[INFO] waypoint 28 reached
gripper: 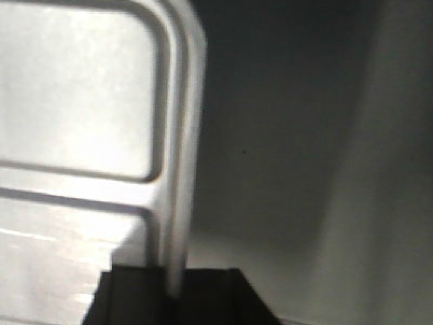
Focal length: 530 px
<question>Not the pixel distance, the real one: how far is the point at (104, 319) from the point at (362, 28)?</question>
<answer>about 188 millimetres</answer>
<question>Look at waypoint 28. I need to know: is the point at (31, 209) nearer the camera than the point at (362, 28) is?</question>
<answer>yes</answer>
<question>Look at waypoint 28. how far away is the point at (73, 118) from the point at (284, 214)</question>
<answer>about 158 millimetres</answer>
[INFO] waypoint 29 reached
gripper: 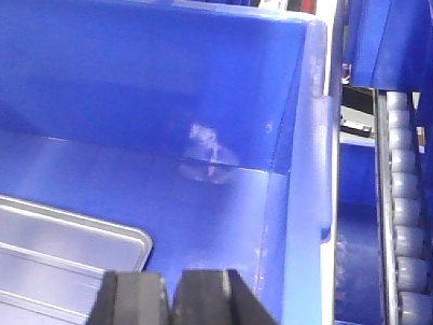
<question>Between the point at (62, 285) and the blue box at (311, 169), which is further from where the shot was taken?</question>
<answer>the point at (62, 285)</answer>
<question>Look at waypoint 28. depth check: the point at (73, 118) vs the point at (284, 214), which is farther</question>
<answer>the point at (284, 214)</answer>
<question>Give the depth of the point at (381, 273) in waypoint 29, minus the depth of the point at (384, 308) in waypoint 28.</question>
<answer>246 millimetres</answer>
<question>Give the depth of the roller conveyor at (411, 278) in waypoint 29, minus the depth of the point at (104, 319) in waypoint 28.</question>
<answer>391 millimetres</answer>
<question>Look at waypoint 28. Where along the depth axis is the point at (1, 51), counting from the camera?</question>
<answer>about 106 millimetres</answer>
